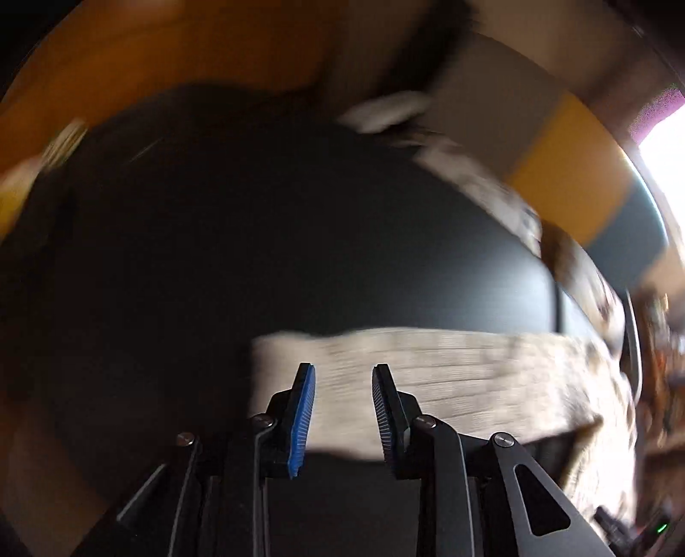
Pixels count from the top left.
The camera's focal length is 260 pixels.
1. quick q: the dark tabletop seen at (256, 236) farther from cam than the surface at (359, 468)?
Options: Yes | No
Yes
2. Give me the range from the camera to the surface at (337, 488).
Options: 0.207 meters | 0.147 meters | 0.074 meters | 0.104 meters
0.147 meters
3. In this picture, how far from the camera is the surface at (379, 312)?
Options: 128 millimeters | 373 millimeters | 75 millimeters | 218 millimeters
218 millimeters
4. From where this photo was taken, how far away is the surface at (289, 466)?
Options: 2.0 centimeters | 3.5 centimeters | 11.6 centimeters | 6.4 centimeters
6.4 centimeters
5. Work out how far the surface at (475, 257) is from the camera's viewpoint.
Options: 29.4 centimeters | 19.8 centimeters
29.4 centimeters
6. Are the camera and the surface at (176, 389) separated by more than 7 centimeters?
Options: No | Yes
Yes
